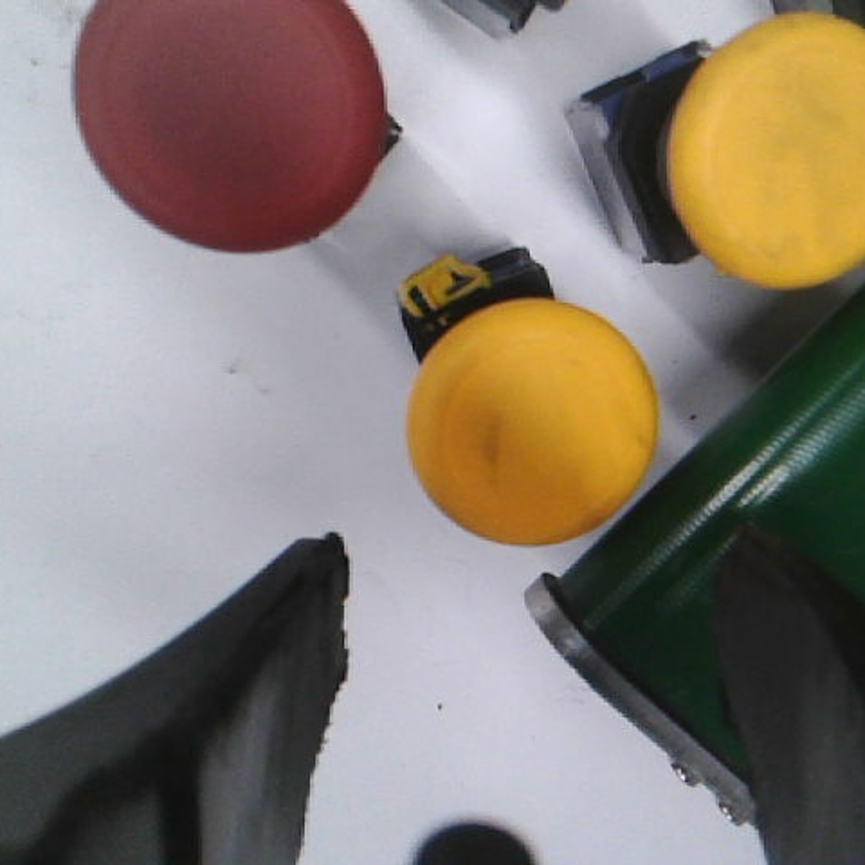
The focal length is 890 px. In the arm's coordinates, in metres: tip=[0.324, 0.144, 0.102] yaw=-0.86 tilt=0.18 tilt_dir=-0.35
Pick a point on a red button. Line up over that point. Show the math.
Red button: at (233, 116)
Spot straight below the gripper: (508, 567)
Offset right in the image ≈ -0.037 m
Offset up in the image ≈ 0.065 m
Image right, in the arm's axes = (cos(yaw), sin(yaw)) = (cos(-0.86), sin(-0.86)) = (0.652, -0.758)
Image up, in the arm's axes = (-sin(yaw), cos(yaw)) = (0.758, 0.652)
Move = offset right × image right + offset up × image up = -0.037 × (0.652, -0.758) + 0.065 × (0.758, 0.652) = (0.025, 0.070) m
Goal = tip + move = (0.324, 0.144) + (0.025, 0.070) = (0.349, 0.214) m
Length of the move = √(0.025² + 0.070²) = 0.074 m
Lined up to begin with (within 0.02 m)? 0.074 ≥ 0.02, so no
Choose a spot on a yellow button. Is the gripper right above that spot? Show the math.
Yellow button: at (797, 125)
Spot straight below the gripper: (508, 567)
Offset right in the image ≈ 0.038 m
Offset up in the image ≈ 0.067 m
Image right, in the arm's axes = (cos(yaw), sin(yaw)) = (cos(-0.86), sin(-0.86)) = (0.652, -0.758)
Image up, in the arm's axes = (-sin(yaw), cos(yaw)) = (0.758, 0.652)
Move = offset right × image right + offset up × image up = 0.038 × (0.652, -0.758) + 0.067 × (0.758, 0.652) = (0.076, 0.015) m
Goal = tip + move = (0.324, 0.144) + (0.076, 0.015) = (0.400, 0.159) m
Length of the move = √(0.076² + 0.015²) = 0.077 m
Lined up (within 0.02 m)? 0.077 ≥ 0.02, so no
